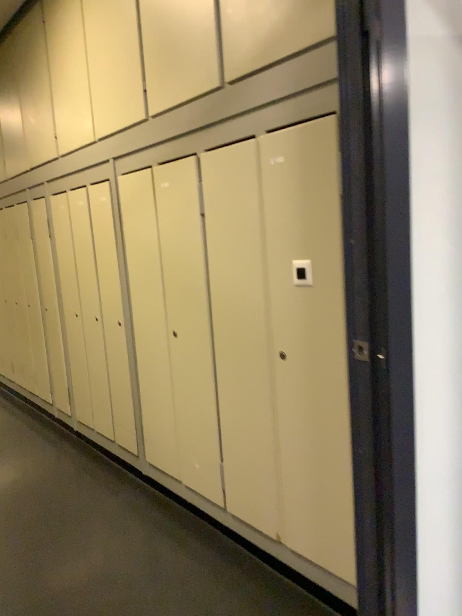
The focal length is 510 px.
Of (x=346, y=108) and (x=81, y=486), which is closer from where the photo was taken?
(x=346, y=108)

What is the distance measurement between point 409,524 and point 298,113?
4.21 ft

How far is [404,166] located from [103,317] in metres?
2.26

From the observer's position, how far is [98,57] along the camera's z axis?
2.70 meters

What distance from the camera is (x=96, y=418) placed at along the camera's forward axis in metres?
3.43

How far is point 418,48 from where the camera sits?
1361mm

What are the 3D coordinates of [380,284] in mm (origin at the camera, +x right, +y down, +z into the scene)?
(388, -45, 1318)

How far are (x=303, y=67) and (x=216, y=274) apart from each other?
86cm

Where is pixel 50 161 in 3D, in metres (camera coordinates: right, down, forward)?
(-1.22, -0.95, 3.47)

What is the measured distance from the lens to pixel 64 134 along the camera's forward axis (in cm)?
320

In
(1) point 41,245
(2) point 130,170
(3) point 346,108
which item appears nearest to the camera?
(3) point 346,108

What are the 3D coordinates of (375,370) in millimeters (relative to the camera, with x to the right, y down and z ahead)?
(395, 188, 1388)

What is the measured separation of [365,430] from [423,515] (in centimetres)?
35

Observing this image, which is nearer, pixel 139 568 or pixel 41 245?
pixel 139 568

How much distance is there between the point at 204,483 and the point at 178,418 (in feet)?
1.11

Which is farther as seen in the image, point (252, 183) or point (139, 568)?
point (139, 568)

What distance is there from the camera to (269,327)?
1.94m

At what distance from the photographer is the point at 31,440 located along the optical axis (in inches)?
150

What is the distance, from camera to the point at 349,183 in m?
1.37

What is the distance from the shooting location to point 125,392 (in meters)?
3.00

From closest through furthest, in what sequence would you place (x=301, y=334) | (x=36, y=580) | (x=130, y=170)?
(x=301, y=334) < (x=36, y=580) < (x=130, y=170)

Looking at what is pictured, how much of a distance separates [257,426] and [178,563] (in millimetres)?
757

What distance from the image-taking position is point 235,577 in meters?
2.14
